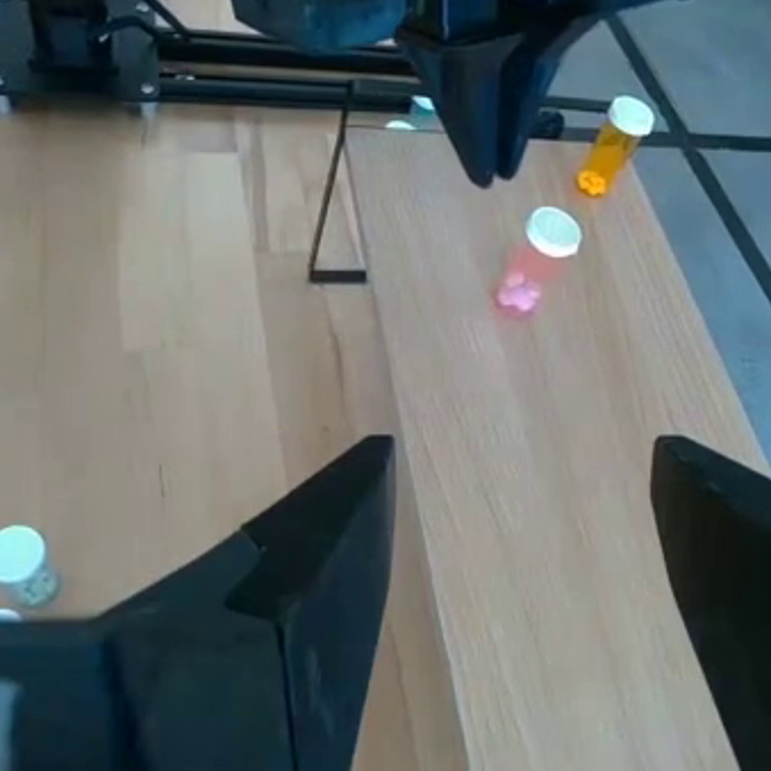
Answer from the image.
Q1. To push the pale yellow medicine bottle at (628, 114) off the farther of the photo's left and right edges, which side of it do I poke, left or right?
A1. Right

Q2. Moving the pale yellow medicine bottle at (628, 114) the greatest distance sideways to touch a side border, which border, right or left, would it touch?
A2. Left

